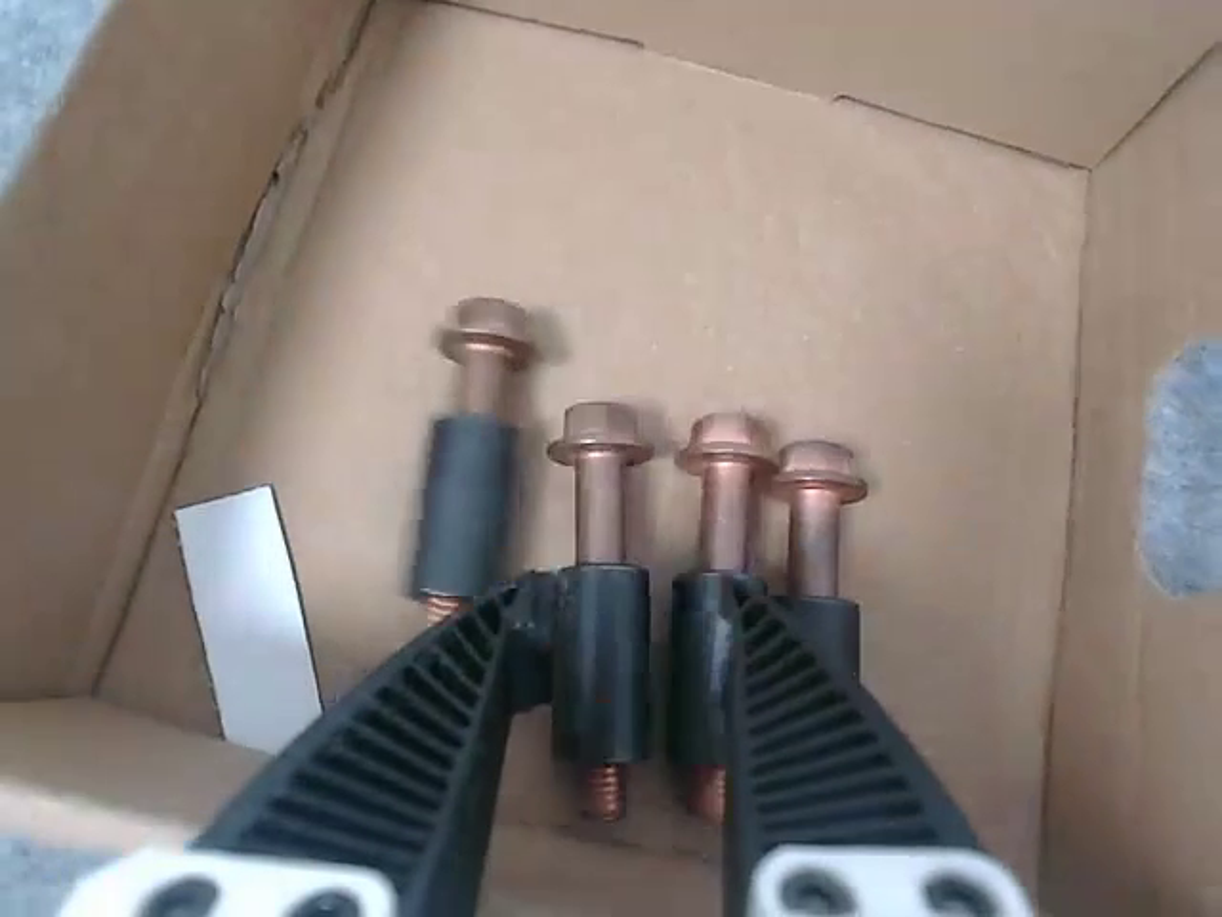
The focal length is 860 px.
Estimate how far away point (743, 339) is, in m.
0.199
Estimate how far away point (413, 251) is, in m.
0.193
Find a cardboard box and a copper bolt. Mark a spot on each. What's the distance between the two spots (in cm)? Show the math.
Cardboard box: at (905, 230), depth: about 21.4 cm
Copper bolt: at (821, 482), depth: about 17.3 cm
Gap across the image: about 6.8 cm
Depth gap = 21.4 - 17.3 = 4.1 cm
Straight-line distance = sqrt(gap across the image^2 + depth gap^2) = sqrt(6.8^2 + 4.1^2) = 7.9 cm
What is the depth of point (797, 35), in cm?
20.6
